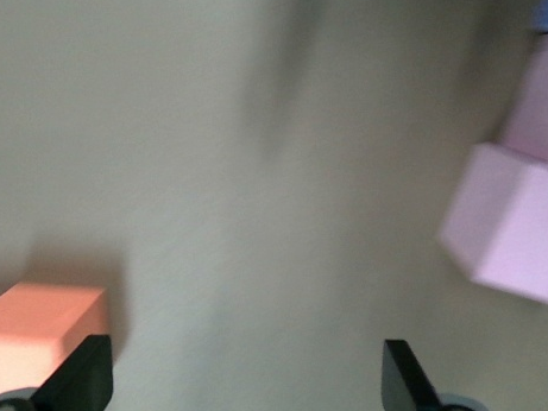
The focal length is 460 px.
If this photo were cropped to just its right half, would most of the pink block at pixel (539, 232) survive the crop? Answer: yes
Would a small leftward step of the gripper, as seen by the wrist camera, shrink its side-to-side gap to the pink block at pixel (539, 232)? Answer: no
